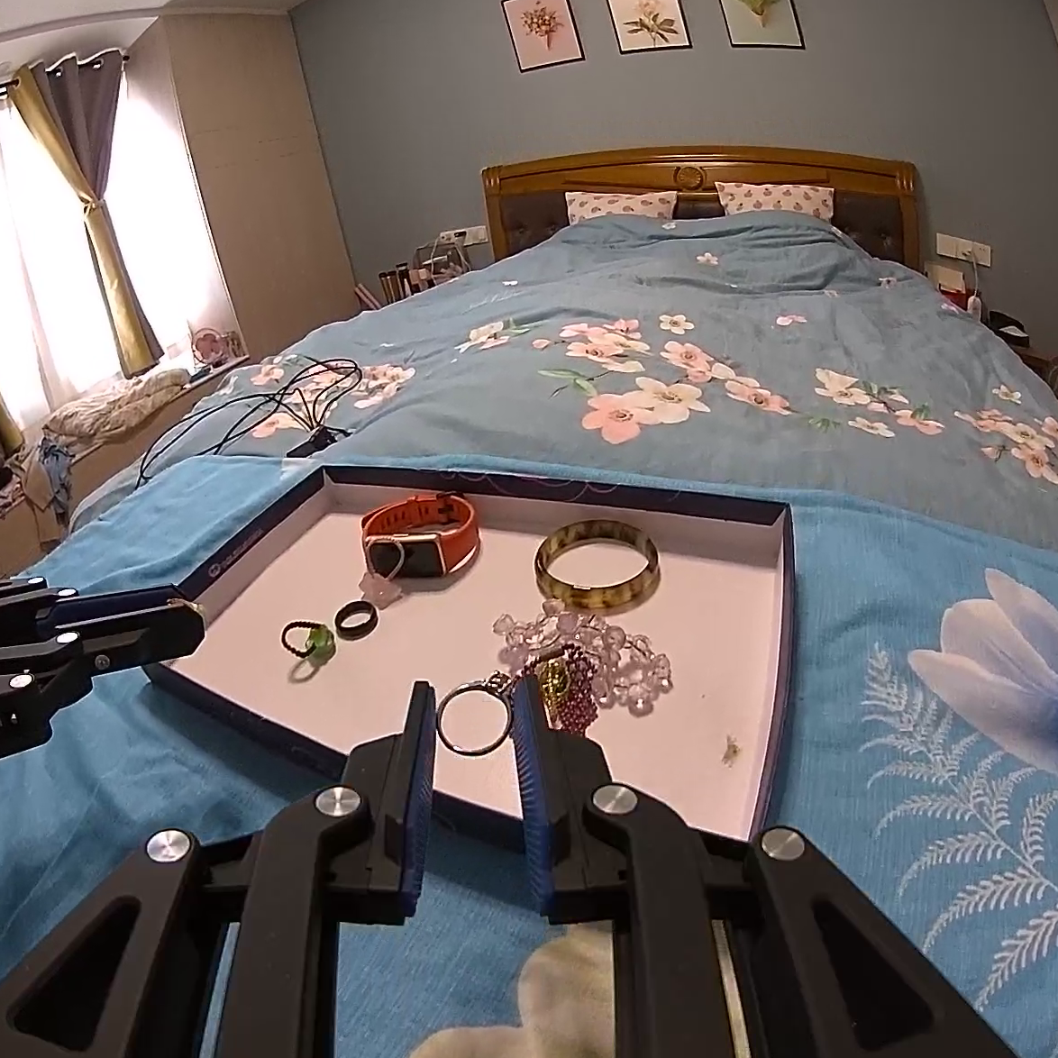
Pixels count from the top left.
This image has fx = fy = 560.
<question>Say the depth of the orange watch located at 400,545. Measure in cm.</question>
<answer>28.4 centimeters</answer>
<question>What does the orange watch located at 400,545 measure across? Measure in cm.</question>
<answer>6.3 centimeters</answer>
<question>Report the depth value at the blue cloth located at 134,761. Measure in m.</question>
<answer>0.222 meters</answer>
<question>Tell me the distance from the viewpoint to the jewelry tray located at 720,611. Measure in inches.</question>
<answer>9.2 inches</answer>
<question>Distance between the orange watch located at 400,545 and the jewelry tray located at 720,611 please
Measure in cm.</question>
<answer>16.1 centimeters</answer>
